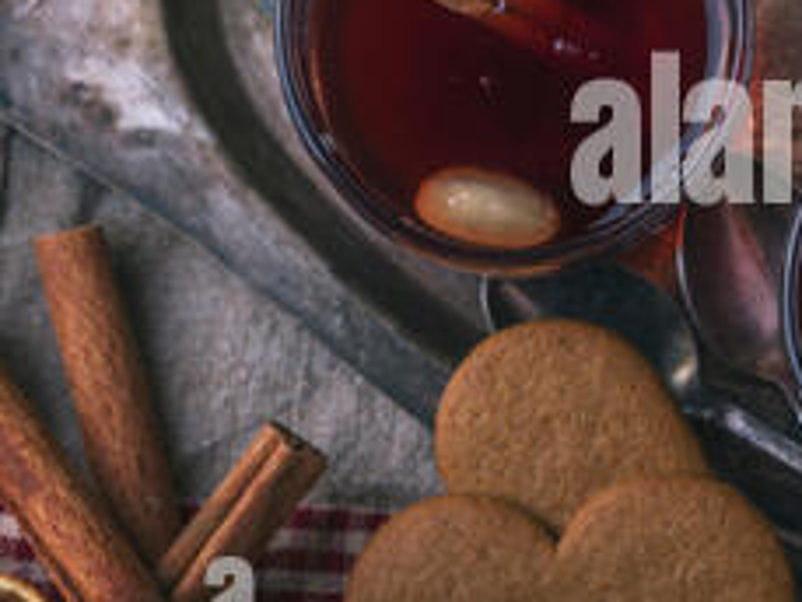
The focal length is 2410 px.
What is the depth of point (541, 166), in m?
0.405
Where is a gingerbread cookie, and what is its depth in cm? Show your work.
Position in the image: (576, 589)
Opposite edges: (344, 600), (789, 579)
Span in the image = √((789 − 344)² + (600 − 579)²) = 445 px
Physical span ≈ 7.8 cm
Depth = focal length × physical span / span in the image = 2410 × 7.8 / 445 = 42.2 cm
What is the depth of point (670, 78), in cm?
40.5
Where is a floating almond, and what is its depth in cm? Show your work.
Position in the image: (488, 208)
Opposite edges: (418, 194), (562, 225)
Span in the image = √((562 − 418)² + (225 − 194)²) = 147 px
Physical span ≈ 2.4 cm
Depth = focal length × physical span / span in the image = 2410 × 2.4 / 147 = 39.3 cm
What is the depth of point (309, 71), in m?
0.403
